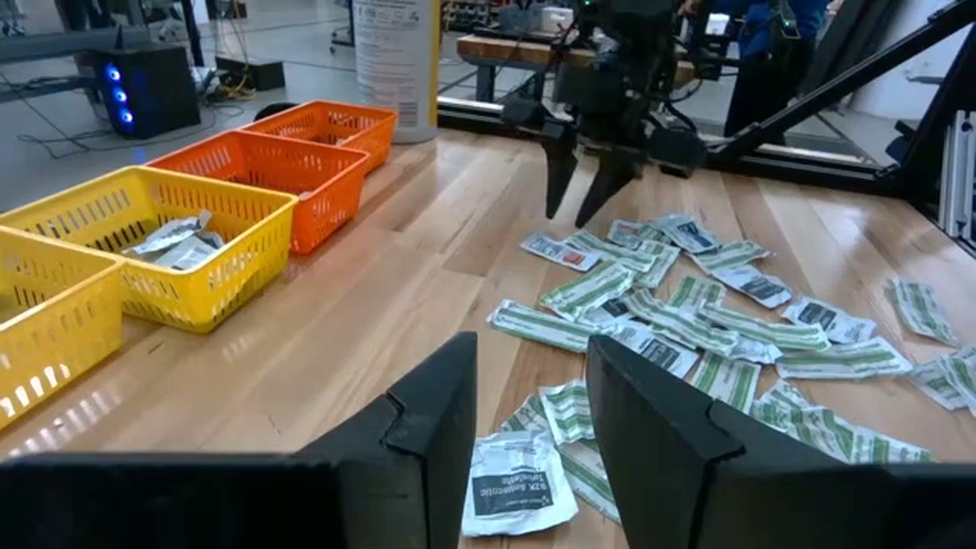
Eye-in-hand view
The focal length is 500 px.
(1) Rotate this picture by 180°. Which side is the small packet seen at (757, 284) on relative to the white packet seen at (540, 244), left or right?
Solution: Left
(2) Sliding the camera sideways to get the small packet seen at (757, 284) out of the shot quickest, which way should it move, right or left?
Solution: Left
